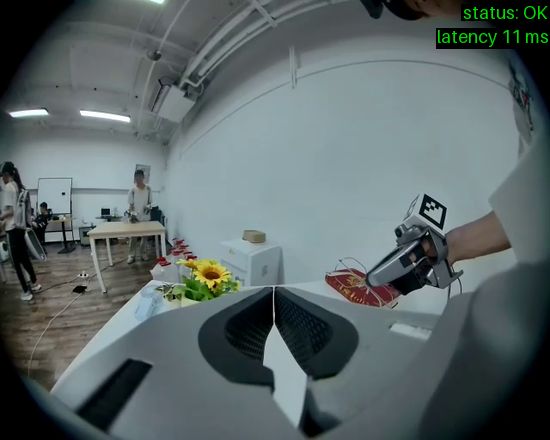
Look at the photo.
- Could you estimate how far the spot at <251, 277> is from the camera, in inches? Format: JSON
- {"result_in": 25.7}
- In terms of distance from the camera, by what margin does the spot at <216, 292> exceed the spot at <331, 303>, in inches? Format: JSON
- {"result_in": 8.0}
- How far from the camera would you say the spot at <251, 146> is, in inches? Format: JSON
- {"result_in": 41.1}
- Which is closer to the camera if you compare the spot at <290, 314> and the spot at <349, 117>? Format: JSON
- {"result": "spot at <290, 314>"}
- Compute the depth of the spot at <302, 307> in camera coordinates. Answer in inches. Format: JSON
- {"result_in": 2.9}
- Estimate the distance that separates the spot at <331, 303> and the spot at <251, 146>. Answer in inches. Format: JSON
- {"result_in": 48.5}
